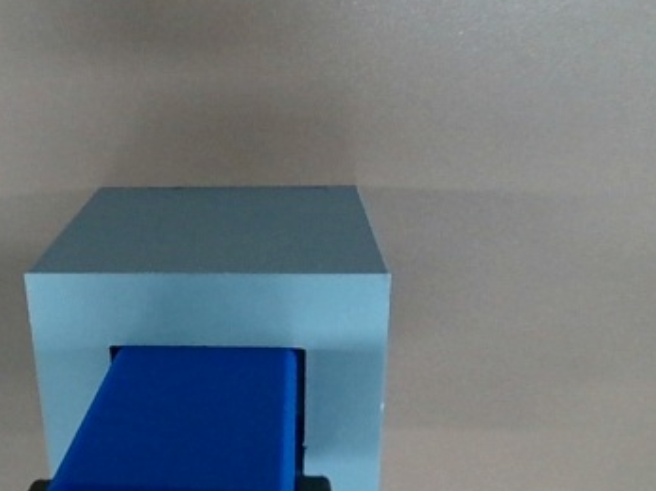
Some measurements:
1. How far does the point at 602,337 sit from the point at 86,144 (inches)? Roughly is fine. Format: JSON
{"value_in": 8}
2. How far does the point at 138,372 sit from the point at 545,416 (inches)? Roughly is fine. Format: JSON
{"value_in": 7}
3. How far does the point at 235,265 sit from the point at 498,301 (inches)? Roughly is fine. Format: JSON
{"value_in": 5}
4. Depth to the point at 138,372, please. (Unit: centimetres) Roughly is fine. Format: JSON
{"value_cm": 17}
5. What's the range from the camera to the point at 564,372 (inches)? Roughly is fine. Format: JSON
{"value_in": 11}
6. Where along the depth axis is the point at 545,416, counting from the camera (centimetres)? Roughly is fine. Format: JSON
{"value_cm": 29}
